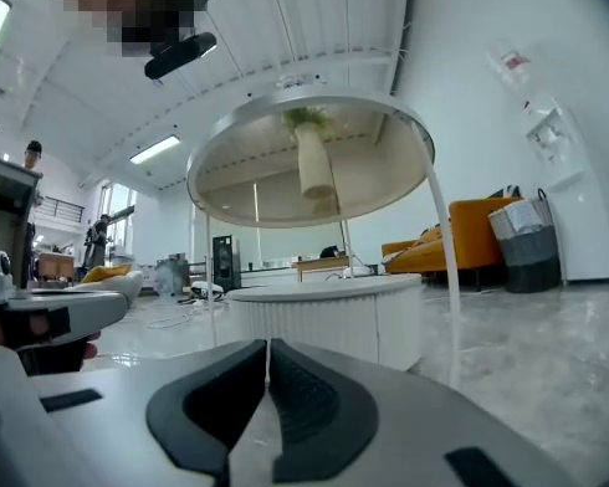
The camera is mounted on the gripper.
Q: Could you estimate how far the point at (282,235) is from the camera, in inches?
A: 150.1 inches
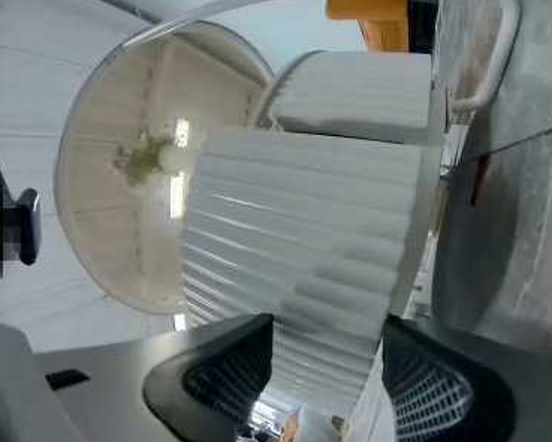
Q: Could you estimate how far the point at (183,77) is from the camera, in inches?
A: 101.1 inches
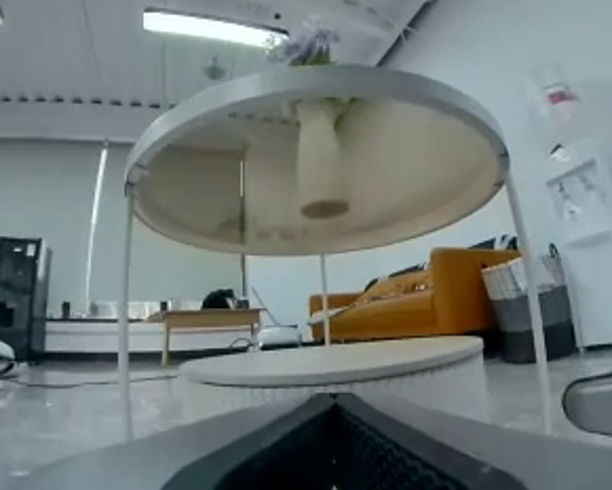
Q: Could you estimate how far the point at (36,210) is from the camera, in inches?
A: 117.3 inches
